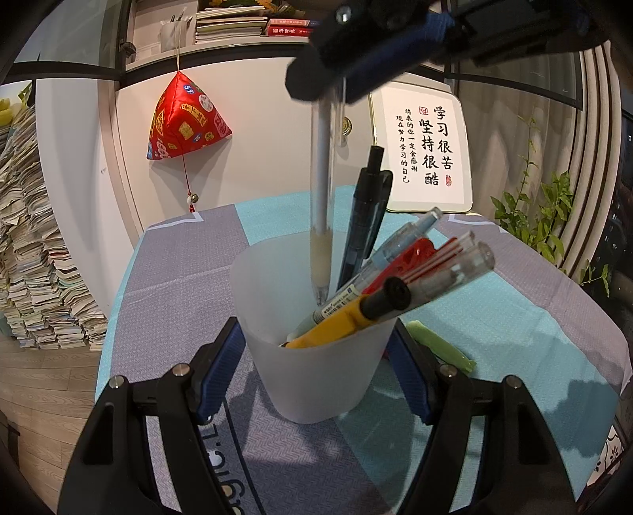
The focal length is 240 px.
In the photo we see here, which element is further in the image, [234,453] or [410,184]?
[410,184]

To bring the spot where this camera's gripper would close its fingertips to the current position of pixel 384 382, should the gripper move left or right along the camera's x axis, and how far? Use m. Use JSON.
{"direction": "right", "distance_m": 0.046}

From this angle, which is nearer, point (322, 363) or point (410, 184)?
point (322, 363)

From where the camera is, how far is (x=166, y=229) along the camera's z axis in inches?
13.13

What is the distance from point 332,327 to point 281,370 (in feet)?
0.10

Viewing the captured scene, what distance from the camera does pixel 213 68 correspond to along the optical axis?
39.2 cm

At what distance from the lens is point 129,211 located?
479 mm

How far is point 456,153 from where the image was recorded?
0.35 meters

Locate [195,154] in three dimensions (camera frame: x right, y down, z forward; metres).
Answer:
(-0.296, -0.252, 0.495)

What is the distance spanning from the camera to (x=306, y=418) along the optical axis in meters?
0.12

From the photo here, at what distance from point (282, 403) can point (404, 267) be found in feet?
0.32

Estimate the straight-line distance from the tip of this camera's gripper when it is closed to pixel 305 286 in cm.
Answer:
2.1

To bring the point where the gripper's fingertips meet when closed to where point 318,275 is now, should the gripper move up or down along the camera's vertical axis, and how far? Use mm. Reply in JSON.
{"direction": "up", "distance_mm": 26}

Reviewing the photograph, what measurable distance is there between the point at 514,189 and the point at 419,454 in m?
0.91

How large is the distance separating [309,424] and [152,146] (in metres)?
0.56

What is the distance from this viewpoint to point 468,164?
36.0 centimetres

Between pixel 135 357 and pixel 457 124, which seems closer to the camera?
pixel 135 357

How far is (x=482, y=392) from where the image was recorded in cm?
6.2

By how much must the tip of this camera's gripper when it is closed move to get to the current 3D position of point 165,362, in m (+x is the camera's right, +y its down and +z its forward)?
(-0.119, 0.047, 0.020)

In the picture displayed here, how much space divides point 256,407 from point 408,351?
10.6 cm

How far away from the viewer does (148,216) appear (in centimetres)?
52.2

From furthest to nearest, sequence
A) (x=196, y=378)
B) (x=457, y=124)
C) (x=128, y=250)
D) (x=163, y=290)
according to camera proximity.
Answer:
1. (x=128, y=250)
2. (x=457, y=124)
3. (x=163, y=290)
4. (x=196, y=378)

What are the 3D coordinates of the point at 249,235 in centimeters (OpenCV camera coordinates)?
(-9.0, -3.0, 31.1)

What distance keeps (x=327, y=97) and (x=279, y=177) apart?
575 millimetres

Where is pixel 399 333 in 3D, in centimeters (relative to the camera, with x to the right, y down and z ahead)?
(3.5, 3.2, 9.7)

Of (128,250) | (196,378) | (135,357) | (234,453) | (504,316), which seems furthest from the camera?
(128,250)

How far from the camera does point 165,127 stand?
0.31 metres
